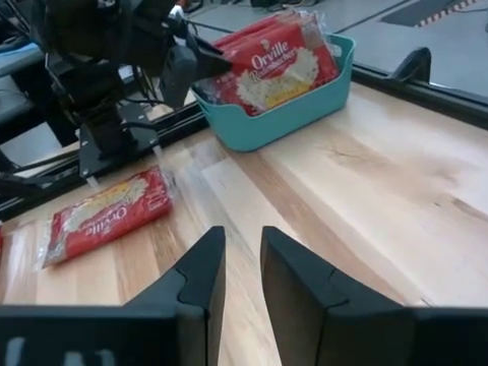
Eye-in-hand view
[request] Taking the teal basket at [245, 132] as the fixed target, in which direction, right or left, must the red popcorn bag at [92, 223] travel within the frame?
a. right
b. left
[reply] a
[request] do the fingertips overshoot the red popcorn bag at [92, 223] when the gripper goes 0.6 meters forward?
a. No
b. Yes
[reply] b
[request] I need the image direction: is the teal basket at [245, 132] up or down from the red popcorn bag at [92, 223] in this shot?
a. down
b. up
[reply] b
